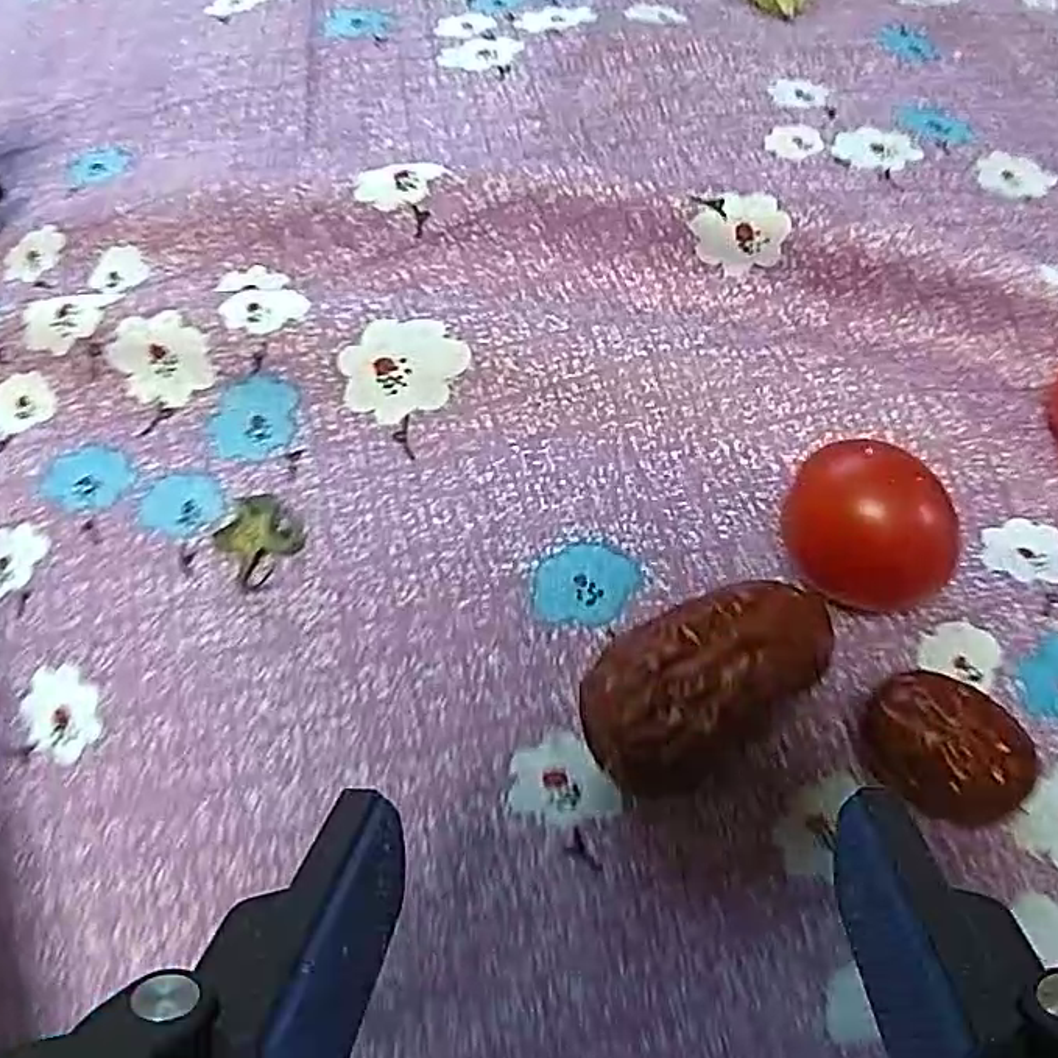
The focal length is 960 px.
(1) If a spotlight sweeping sideways lit the smaller date seen at <948, 748> first and then the larger date seen at <705, 684>, which way was it moving, right or left? Return JSON.
Solution: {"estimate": "left"}
(2) In a pixel editor, which arrow, left or right, would you hold to drag a marker placed on the smaller date seen at <948, 748> over to the larger date seen at <705, 684>? Return JSON.
Solution: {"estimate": "left"}
